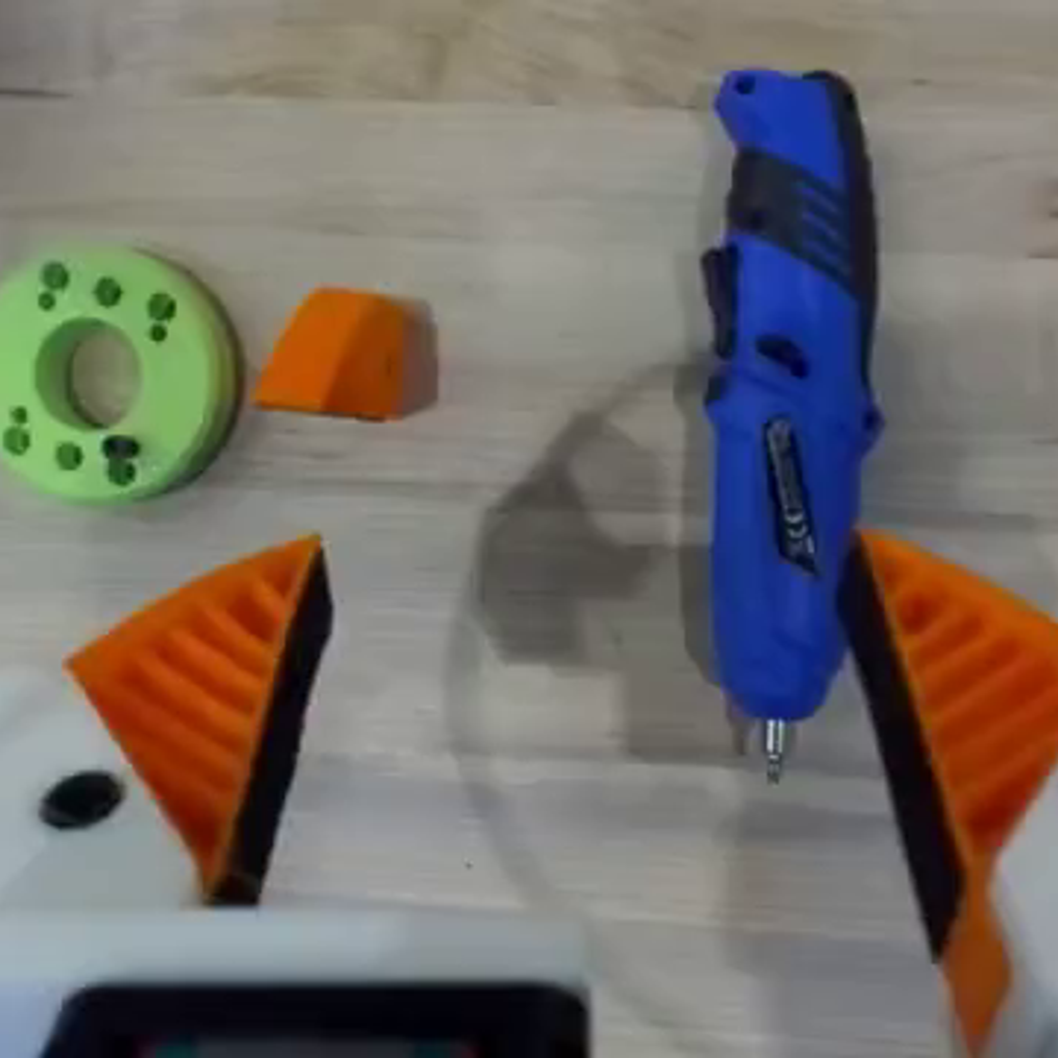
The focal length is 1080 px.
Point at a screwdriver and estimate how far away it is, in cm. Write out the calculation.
Position in the image: (783, 412)
Endpoints: (787, 71), (798, 720)
Span in the image = sqrt((798 - 787)^2 + (720 - 71)^2) = 649 px
Real span: about 20.1 cm
Distance from the camera = focal length * real span / span in the image = 1080 * 20.1 / 649 = 33.4 cm
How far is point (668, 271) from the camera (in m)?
0.369
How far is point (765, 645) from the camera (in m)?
0.333
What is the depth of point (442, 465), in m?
0.379
